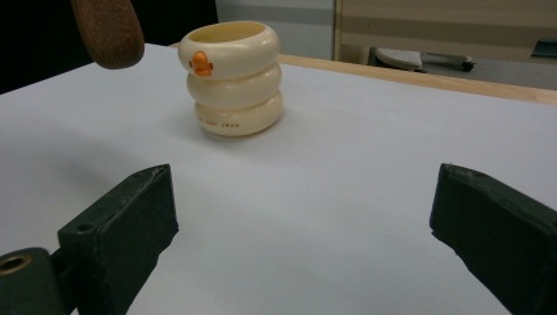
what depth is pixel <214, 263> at The depth of pixel <214, 263> is 19.2 cm.
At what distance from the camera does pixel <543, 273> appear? Along the camera's viewing axis, pixel <543, 273> is 6.1 cm out.
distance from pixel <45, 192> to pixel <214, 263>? The straight-line distance between pixel <45, 192> and pixel <214, 263> is 19.0 cm.
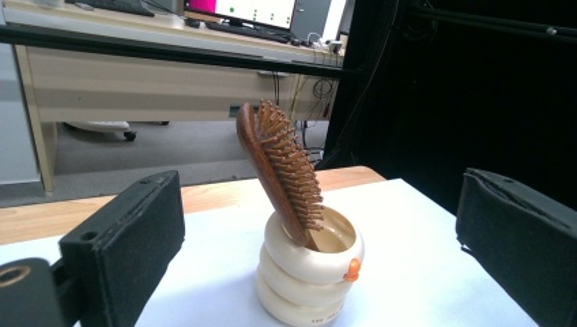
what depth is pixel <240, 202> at The depth of pixel <240, 202> is 48.6 cm.
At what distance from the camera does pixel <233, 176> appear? Along the camera's viewing axis, pixel <233, 176> is 169.1 cm out.
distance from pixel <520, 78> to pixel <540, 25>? The straight-line distance between pixel <520, 78> and pixel <540, 25> is 18.3 cm.
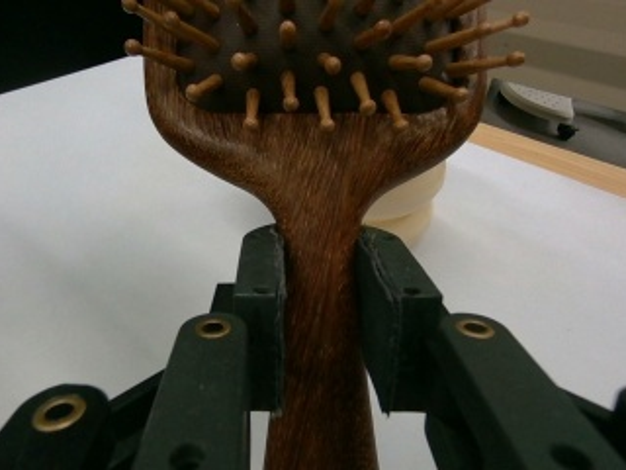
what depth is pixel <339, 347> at The depth of pixel <339, 347> is 8.8 cm.
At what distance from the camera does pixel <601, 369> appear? Along the camera's viewing axis, pixel <601, 369> is 23.6 cm out.
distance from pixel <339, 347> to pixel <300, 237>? The straight-line distance between pixel <339, 347> and pixel <300, 237> is 2.4 cm.
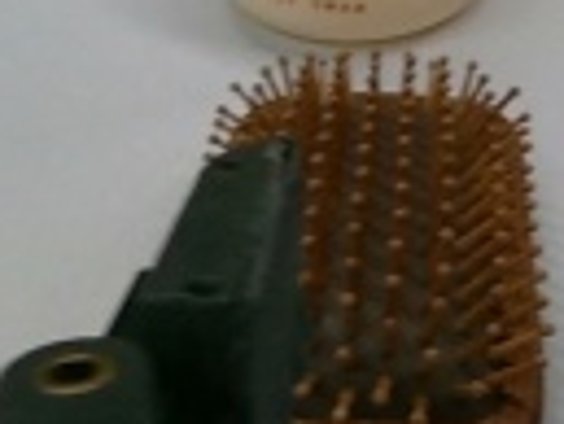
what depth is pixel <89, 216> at The depth of pixel <89, 216> is 27.4 cm.
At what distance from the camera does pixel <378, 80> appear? Along the camera's viewing axis, pixel <378, 80> is 29.7 cm out.
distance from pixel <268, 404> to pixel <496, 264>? The straight-line distance between pixel <268, 404> and pixel <496, 264> is 14.2 cm.
